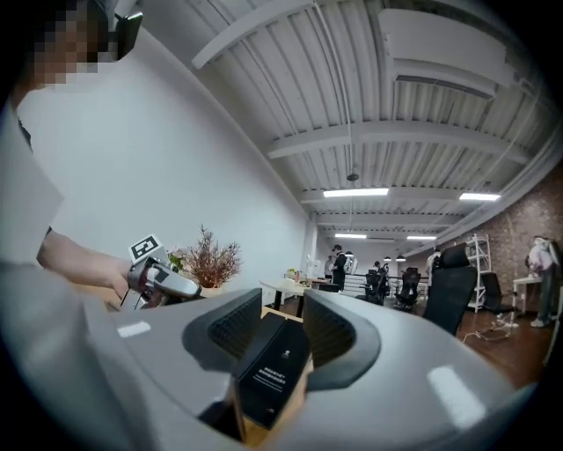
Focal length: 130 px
- Could you estimate how far the spot at <246, 135> is from the camera, in feet? Reply in plain English.
- The picture puts the spot at <246, 135> at a depth of 5.5 feet.
- how far is it the spot at <246, 135> to the spot at <226, 133>
Report lengths in feet. Reply in plain English.
- The spot at <226, 133> lies at a distance from the spot at <246, 135> of about 1.0 feet.
- Let me know the depth of the spot at <353, 110>. Report lengths in feet. Reply in plain English.
- Along the camera's viewing axis, the spot at <353, 110> is 4.4 feet out.
- Does the gap between the lens and the spot at <226, 133> exceed 7 feet? Yes or no?
- No
- the depth at the spot at <337, 194>, in feet? Reply in plain English.
- From the viewpoint of this photo, the spot at <337, 194> is 7.7 feet away.
- How far back from the lens is the spot at <294, 196>, in feet? Reply in plain English.
- The camera is separated from the spot at <294, 196> by 10.5 feet.
